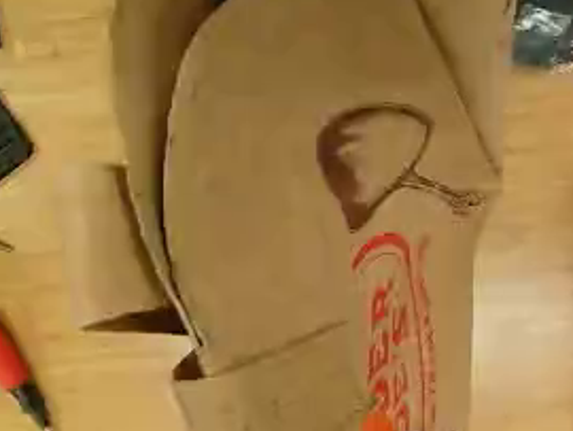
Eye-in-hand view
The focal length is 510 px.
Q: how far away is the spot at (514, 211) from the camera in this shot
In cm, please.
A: ~40.9 cm
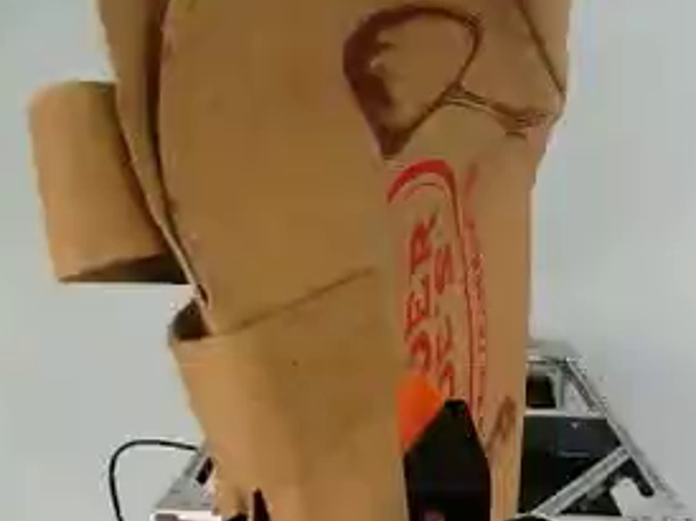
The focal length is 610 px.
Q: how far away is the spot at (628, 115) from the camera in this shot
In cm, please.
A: ~102.2 cm
